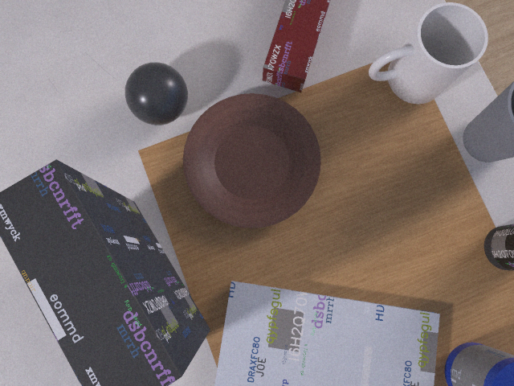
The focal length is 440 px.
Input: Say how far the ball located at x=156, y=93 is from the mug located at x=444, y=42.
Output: Roughly 32.0cm
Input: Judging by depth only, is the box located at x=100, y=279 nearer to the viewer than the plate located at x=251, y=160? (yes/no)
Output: Yes
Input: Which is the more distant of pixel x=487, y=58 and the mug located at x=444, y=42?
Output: Pixel x=487, y=58
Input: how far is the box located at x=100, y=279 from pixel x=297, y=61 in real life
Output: Roughly 31.7cm
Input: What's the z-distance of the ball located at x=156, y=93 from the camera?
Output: Roughly 44.6cm
